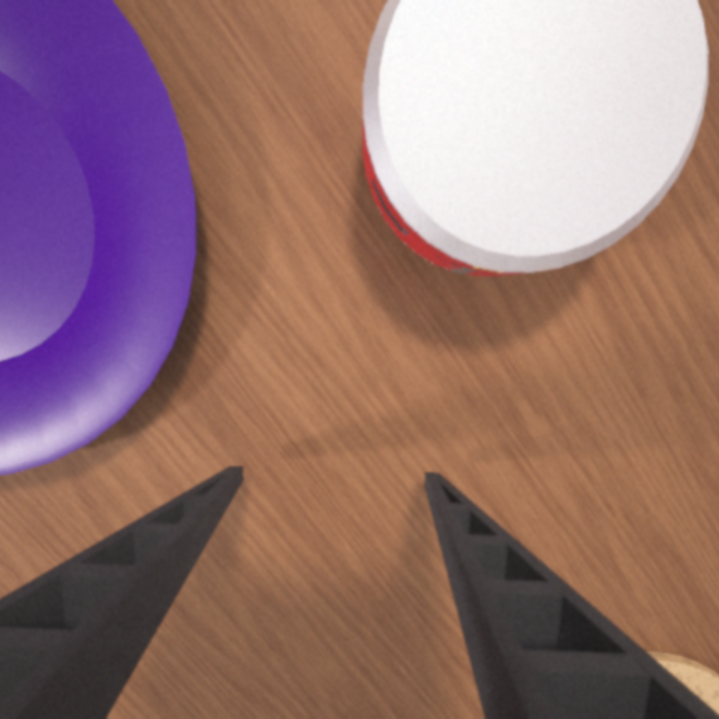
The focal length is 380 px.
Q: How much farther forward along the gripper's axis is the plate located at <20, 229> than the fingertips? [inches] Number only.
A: 0.2
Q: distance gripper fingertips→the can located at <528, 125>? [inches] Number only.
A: 4.6
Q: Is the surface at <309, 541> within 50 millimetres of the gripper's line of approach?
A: Yes.
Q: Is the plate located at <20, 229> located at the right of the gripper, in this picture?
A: No.
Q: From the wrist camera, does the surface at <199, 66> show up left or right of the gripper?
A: left
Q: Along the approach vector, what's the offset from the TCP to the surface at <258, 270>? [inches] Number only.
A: 0.4
